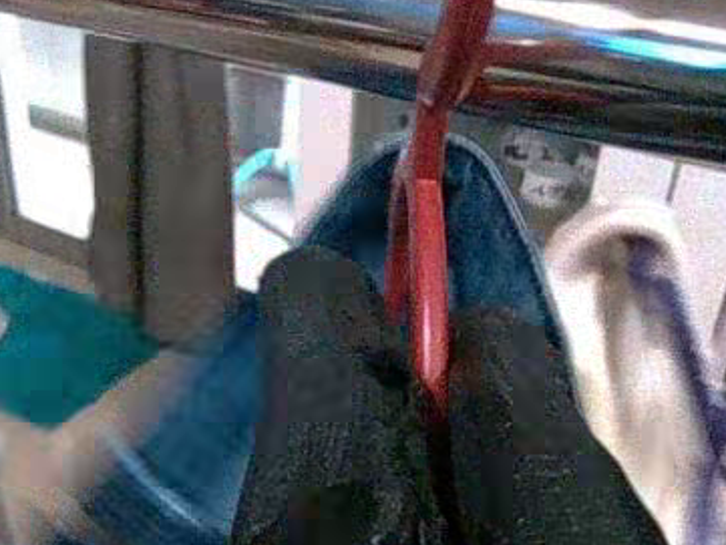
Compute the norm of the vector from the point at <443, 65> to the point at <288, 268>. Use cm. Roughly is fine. 3 cm
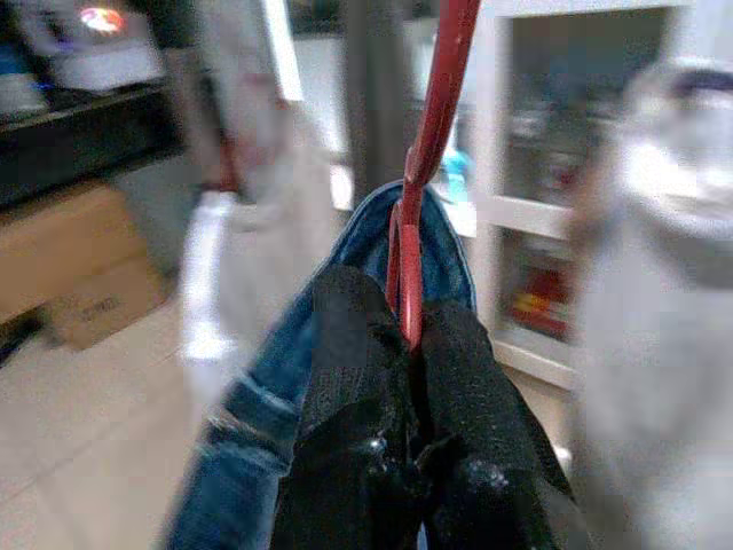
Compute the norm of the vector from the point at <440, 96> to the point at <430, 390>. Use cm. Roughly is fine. 4 cm
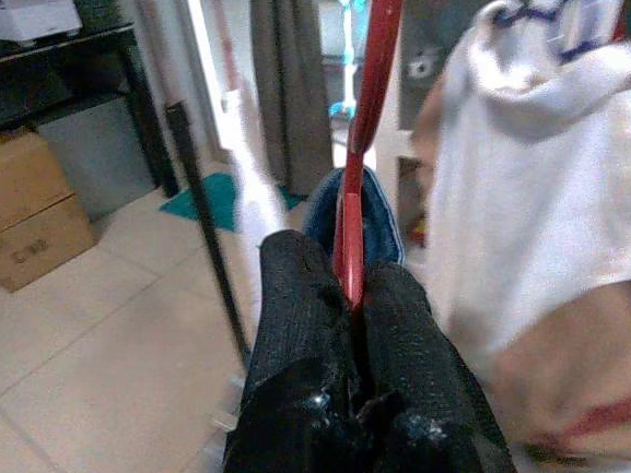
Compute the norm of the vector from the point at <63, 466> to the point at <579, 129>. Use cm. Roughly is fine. 112 cm
